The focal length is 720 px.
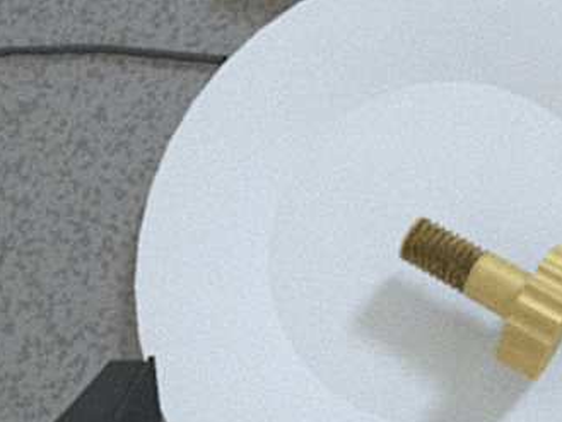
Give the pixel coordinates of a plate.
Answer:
(509, 164)

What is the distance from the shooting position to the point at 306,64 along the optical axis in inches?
10.63

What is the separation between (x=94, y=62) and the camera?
0.324 m

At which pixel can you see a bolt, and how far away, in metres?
(504, 287), 0.200 metres

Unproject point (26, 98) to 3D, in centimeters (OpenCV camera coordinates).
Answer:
(-11.0, -4.9, 33.1)

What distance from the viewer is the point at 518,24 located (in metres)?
0.243

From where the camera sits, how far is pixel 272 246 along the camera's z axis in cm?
26.1

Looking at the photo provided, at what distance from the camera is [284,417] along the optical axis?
235mm

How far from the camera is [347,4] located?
268 millimetres

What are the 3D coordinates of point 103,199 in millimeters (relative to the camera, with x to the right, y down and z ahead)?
(-70, -5, 300)

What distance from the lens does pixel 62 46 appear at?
0.328 meters

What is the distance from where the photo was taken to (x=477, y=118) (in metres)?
0.247
